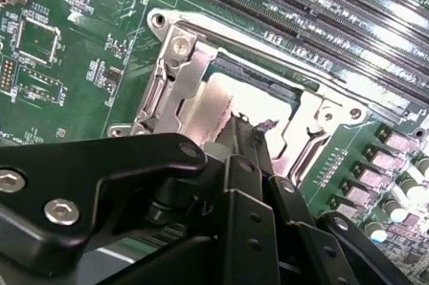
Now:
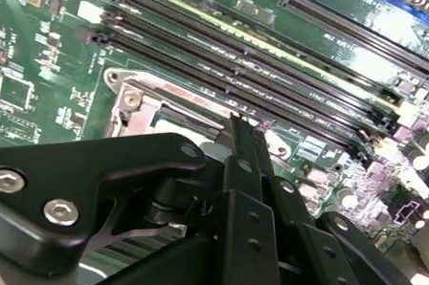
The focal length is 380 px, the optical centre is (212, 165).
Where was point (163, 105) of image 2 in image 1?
[219, 54]
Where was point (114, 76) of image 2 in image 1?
[160, 19]
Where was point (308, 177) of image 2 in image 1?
[386, 144]
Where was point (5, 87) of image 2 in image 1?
[26, 35]
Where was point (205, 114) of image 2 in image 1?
[267, 66]
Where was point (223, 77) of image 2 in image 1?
[293, 20]
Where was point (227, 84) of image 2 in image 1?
[298, 28]
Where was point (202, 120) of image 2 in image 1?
[263, 74]
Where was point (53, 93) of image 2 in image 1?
[84, 41]
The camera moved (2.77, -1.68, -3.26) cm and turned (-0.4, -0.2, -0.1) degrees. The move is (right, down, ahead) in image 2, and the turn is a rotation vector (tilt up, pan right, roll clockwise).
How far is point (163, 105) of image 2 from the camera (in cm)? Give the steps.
In image 1: (219, 54)
Lens distortion: small
Without the rotation = (219, 54) rotated by (0.4, 0.2, 0.1) degrees = (221, 51)
Parallax in x = 221 - 163 = 58 px
Pixels from centre = 221 - 212 = 9 px
Depth = (focal length · move right - pixels from centre · move ahead) / parallax = (380 · 2.77 - 9 · (-3.26)) / 58 = (1052.6 - (-29.34)) / 58 = 1081.94 / 58 = 18.7 cm
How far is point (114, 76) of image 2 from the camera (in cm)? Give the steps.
In image 1: (160, 19)
Lens distortion: small
Without the rotation = (160, 19) rotated by (0.4, 0.2, 0.1) degrees = (161, 16)
Parallax in y = 16 - 76 = -60 px
Pixels from centre = 16 - 165 = -149 px
Depth = (focal length · move down - pixels from centre · move ahead) / parallax = (380 · (-1.68) - (-149) · (-3.26)) / (-60) = (-638.4 - 485.74) / (-60) = -1124.14 / (-60) = 18.7 cm
